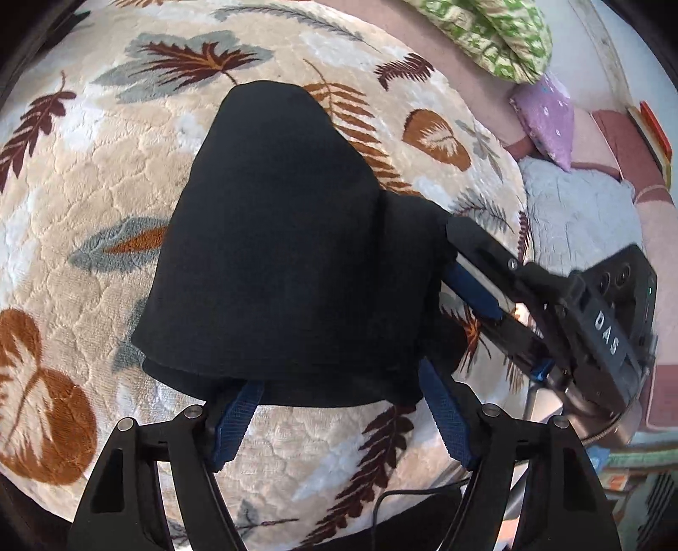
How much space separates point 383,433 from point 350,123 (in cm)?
28.7

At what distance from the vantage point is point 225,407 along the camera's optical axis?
0.261ft

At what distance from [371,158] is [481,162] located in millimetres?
292

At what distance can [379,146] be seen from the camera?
9.31 inches

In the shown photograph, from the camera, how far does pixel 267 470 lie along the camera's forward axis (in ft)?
0.45

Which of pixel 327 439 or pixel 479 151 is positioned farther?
pixel 479 151

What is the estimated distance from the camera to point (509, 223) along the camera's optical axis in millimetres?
411

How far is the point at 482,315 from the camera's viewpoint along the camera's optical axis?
18.0 centimetres

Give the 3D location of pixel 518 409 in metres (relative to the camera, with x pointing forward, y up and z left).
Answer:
(0.348, -0.210, -0.309)

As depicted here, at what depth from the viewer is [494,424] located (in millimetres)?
66

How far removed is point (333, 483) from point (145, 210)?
23.1cm

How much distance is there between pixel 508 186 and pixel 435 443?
52.4 centimetres

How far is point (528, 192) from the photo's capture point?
0.49 metres

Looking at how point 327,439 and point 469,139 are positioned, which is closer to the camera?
point 327,439

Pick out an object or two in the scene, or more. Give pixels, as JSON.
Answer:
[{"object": "folded black pants", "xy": [289, 254]}]

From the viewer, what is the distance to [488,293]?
173 mm

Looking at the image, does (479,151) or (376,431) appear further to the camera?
(479,151)

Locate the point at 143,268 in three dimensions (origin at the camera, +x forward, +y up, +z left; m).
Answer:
(0.116, 0.013, 0.113)
